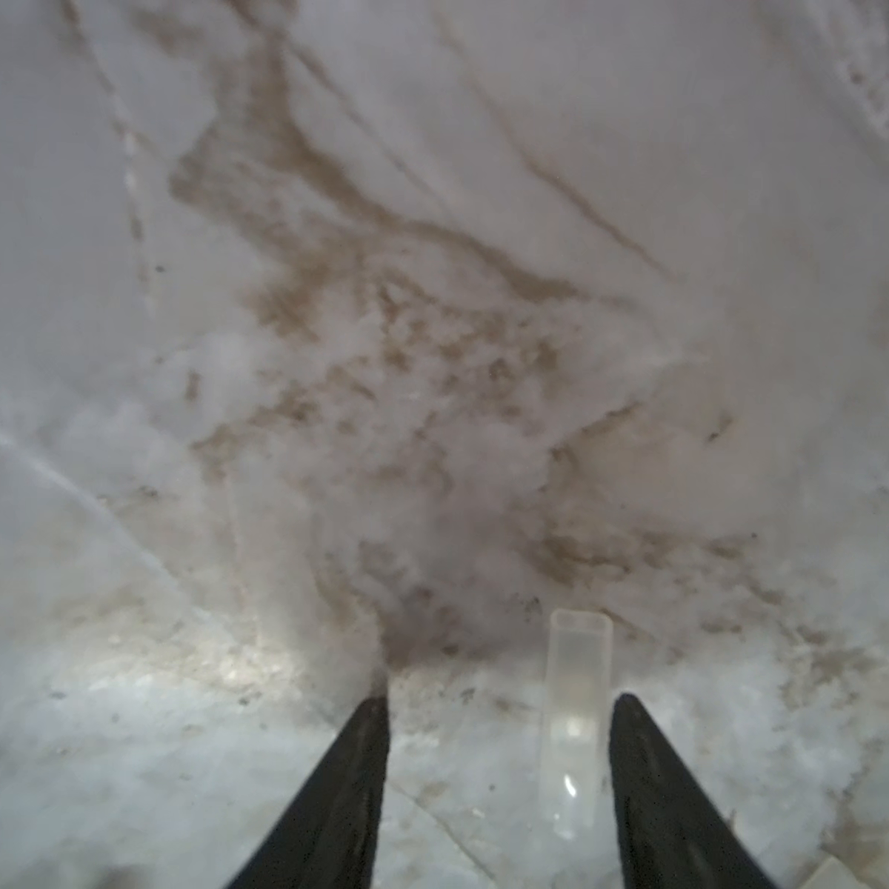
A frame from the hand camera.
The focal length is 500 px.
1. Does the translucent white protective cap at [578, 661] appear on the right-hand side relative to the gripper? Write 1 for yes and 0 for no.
1
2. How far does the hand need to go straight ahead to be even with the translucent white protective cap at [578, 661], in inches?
0.3 in
